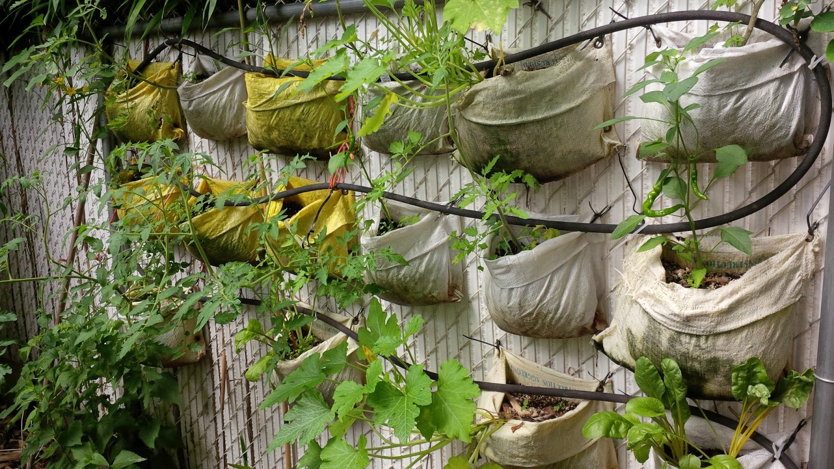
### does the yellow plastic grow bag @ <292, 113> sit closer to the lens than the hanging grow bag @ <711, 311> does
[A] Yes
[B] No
B

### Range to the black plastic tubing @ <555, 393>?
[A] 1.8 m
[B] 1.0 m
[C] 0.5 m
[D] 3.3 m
A

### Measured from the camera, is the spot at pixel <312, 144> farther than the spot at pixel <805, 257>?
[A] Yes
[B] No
A

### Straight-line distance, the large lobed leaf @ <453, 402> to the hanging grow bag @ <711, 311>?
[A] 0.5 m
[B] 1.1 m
A

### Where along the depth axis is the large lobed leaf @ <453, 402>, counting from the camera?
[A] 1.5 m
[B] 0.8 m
A

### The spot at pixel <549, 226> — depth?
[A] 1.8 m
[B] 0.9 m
A

